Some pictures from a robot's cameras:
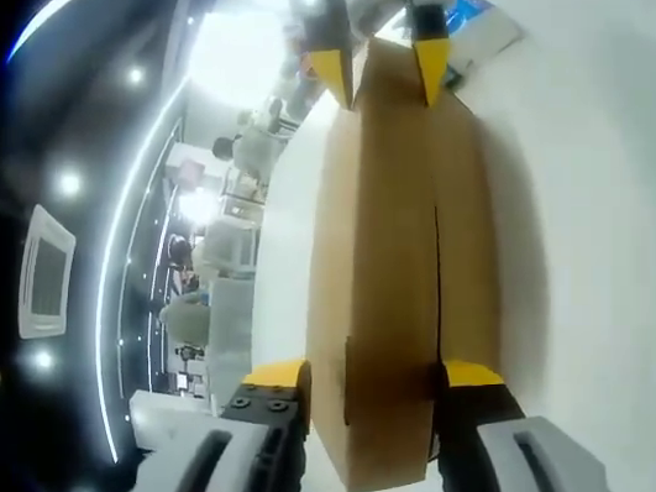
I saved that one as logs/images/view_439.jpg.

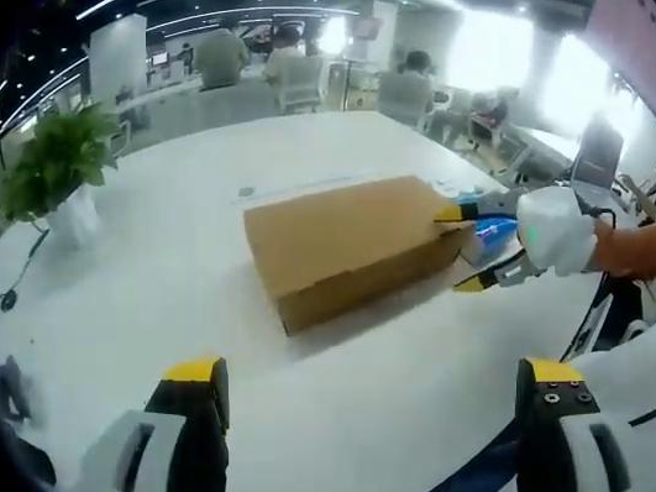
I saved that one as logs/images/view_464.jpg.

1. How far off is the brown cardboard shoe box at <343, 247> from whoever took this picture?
about 29.6 centimeters
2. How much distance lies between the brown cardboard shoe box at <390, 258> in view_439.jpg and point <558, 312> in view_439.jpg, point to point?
about 13.5 centimeters
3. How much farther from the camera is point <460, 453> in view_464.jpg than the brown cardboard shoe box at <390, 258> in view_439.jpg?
7.6 centimeters
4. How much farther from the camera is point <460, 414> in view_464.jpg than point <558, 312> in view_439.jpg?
10.2 centimeters
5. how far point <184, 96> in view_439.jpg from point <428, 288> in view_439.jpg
about 532.6 centimeters
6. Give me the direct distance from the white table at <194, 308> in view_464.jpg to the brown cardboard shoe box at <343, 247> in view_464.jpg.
about 23.2 centimeters
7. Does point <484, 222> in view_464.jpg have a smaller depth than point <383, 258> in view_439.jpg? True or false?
false
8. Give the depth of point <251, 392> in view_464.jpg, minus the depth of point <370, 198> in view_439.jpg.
13.6 centimeters
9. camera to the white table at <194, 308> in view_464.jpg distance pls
about 33.7 centimeters
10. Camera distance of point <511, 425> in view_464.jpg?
about 19.8 centimeters
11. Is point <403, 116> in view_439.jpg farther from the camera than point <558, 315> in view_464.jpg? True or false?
false
